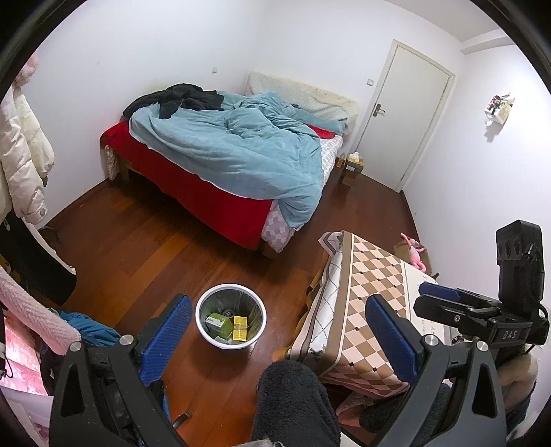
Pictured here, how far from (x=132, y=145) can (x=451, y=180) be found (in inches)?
107.12

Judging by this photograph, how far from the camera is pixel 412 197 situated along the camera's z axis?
2334 millimetres

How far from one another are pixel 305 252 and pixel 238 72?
254.9cm

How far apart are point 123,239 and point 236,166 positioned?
34.49 inches

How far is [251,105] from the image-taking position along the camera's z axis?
1.546 meters

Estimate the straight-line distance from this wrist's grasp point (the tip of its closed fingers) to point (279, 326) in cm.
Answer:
96.2

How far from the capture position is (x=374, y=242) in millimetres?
1703

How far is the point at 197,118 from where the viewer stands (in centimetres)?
133.5

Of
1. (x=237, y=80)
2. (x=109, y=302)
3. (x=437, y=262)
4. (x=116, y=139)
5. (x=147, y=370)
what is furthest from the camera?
(x=237, y=80)

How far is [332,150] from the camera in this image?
1729 millimetres

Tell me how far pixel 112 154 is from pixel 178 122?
63.0 cm

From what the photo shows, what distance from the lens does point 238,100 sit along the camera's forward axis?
1803 millimetres

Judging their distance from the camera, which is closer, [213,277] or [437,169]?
[213,277]

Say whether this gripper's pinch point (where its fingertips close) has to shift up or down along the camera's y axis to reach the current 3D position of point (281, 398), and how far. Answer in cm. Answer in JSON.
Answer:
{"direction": "down", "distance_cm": 30.5}

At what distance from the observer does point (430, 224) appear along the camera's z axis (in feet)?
5.660

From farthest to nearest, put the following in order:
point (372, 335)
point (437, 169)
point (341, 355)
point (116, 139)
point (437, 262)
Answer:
point (437, 169)
point (437, 262)
point (116, 139)
point (372, 335)
point (341, 355)

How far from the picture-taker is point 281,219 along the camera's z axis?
0.991m

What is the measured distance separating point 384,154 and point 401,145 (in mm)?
294

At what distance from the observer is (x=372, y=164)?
2.724m

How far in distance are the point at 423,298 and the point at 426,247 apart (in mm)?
1990

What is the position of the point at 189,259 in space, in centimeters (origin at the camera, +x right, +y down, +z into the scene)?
(-50.8, 14.7, 113.2)

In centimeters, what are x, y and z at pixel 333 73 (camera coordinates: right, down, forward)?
(71.8, -209.5, 209.3)

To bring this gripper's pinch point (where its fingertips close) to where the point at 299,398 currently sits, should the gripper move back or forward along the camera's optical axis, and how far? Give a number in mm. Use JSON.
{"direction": "forward", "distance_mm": 211}

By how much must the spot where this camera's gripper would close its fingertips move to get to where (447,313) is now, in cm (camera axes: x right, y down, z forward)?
(13.1, 2.7, -1.5)

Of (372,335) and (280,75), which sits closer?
(372,335)

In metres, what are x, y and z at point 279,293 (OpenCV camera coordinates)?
(0.005, 0.325, 1.134)

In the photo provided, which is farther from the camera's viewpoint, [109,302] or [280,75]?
[280,75]
